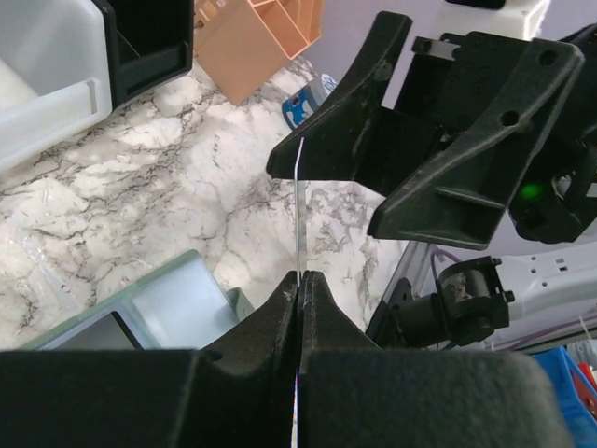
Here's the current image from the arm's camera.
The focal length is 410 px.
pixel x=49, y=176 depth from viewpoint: 0.267 m.
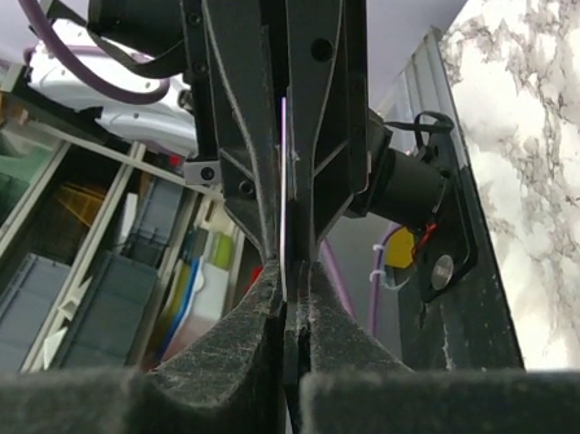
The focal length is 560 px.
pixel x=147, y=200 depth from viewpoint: 2.643 m.
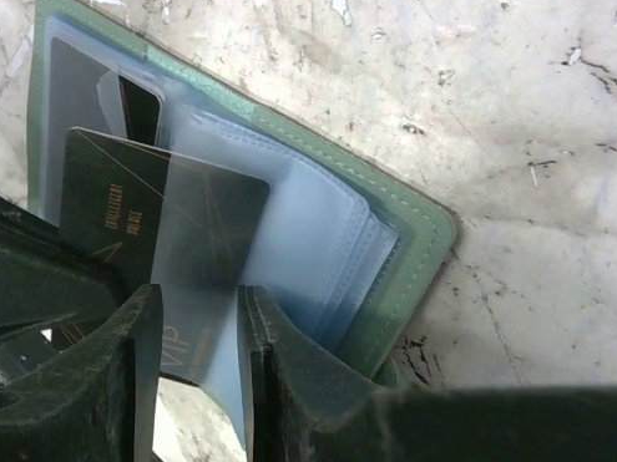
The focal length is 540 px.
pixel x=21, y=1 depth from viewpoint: 0.191 m.
